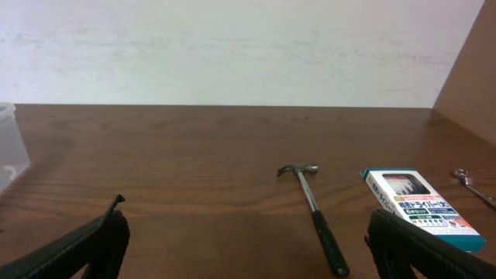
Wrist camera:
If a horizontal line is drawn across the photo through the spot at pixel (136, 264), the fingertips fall above it.
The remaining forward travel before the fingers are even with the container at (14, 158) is 23 centimeters.
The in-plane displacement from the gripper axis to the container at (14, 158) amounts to 33 centimeters to the left and 10 centimeters down.
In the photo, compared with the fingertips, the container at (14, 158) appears higher.
